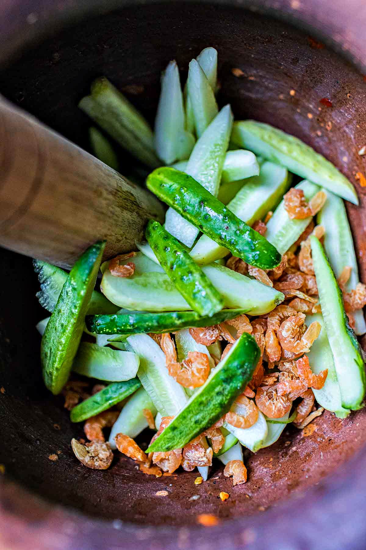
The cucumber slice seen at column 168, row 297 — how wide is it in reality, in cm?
2 cm
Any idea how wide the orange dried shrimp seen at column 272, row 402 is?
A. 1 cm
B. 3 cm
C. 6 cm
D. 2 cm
A. 1 cm
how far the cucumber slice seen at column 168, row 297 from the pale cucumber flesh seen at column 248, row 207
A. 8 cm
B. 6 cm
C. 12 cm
B. 6 cm
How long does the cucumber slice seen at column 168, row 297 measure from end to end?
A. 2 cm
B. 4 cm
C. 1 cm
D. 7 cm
D. 7 cm
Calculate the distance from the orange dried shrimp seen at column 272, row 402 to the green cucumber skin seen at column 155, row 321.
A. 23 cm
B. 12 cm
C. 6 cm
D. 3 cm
C. 6 cm
